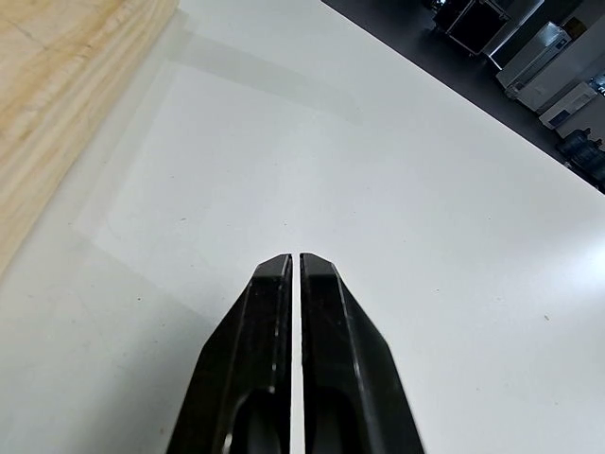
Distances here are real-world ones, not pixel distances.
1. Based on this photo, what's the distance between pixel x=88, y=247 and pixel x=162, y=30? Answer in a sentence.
The vector from pixel x=88, y=247 to pixel x=162, y=30 has a length of 14.6 cm.
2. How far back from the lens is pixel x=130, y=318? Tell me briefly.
By my estimate, pixel x=130, y=318 is 9.1 cm from the camera.
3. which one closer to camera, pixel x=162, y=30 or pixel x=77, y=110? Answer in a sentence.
Checking pixel x=162, y=30 against pixel x=77, y=110, the one with less depth is pixel x=77, y=110.
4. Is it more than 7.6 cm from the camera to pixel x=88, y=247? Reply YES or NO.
YES
